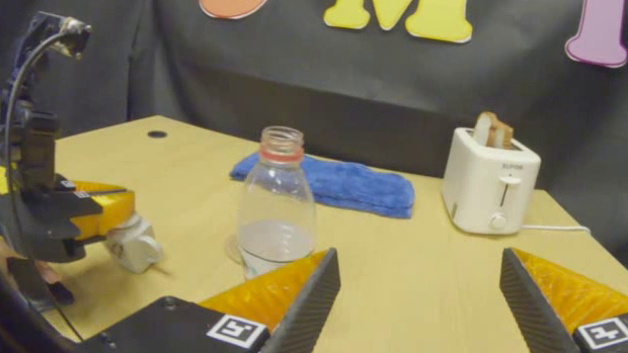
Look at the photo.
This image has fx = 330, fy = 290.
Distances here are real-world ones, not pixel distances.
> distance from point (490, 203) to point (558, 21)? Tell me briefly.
About 44.8 cm apart.
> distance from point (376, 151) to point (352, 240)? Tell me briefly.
About 38.5 cm apart.
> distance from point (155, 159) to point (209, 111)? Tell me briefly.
About 31.6 cm apart.
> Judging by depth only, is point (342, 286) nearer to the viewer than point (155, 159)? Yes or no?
Yes
